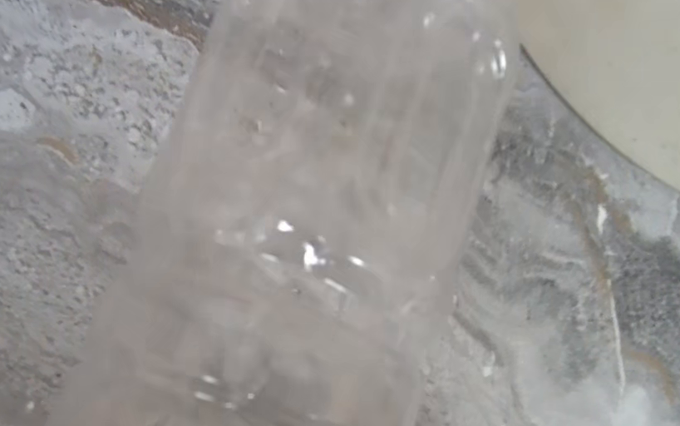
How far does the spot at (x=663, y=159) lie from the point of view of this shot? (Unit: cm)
16.2 centimeters

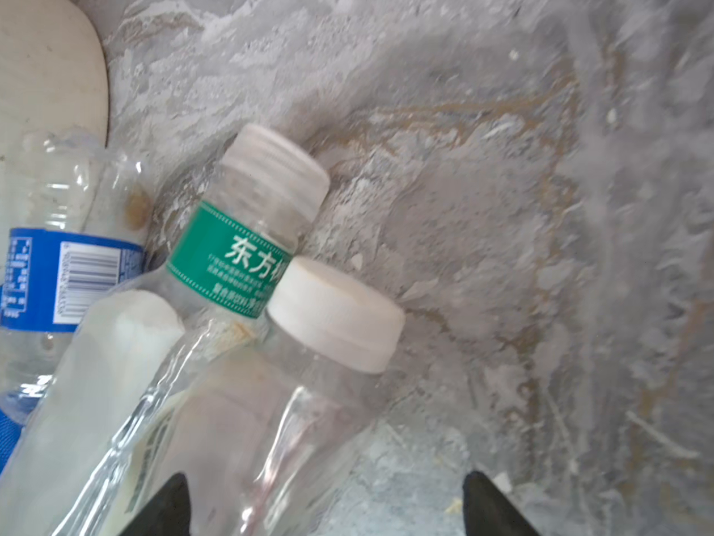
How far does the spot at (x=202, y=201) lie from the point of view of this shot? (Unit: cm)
13.3 centimeters

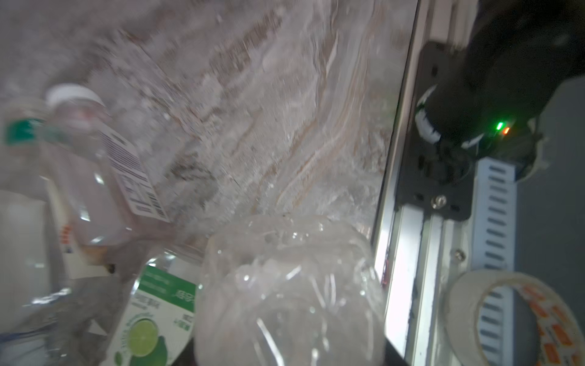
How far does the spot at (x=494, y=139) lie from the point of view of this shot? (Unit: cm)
22.3 centimeters

